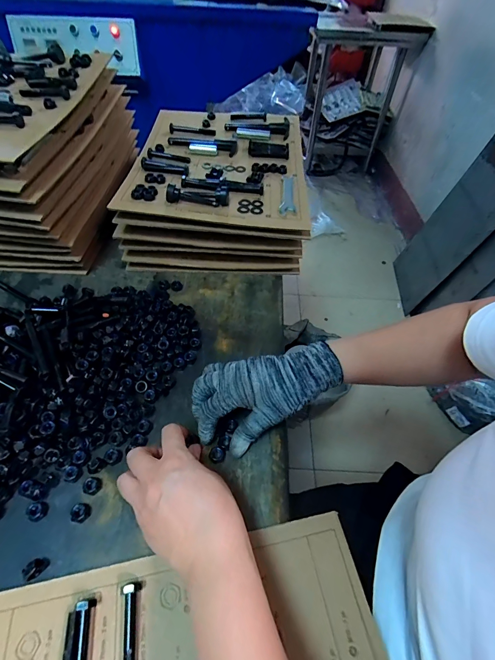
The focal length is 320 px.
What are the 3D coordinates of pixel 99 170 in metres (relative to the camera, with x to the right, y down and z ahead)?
(-0.266, -0.287, 0.570)

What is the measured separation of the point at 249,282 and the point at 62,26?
1.291 metres

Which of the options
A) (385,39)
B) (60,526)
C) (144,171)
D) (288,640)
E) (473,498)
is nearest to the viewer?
(473,498)

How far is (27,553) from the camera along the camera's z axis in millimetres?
298

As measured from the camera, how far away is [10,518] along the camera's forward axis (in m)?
0.315

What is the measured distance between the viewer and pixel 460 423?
3.587ft

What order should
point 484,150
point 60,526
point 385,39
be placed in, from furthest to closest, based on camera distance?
point 385,39 → point 484,150 → point 60,526

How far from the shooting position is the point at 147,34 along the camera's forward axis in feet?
3.967

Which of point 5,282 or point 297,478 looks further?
point 297,478

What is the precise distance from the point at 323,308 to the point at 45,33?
148.8 centimetres

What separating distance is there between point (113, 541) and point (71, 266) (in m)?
0.409

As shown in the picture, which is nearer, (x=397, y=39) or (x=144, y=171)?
(x=144, y=171)

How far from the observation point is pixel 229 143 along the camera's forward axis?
23.28 inches

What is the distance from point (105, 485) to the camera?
1.101 feet

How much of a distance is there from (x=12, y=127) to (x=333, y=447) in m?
1.126

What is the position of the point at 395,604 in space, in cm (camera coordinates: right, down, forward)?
(14.3, 26.5, 30.5)

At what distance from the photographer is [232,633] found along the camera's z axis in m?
0.204

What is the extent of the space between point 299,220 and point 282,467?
0.351 metres

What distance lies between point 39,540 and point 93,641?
0.332ft

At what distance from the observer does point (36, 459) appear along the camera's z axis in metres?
0.325

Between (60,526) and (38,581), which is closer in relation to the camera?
(38,581)

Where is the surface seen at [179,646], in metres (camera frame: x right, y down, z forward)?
(-0.056, 0.260, 0.260)

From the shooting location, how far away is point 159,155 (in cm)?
55.4
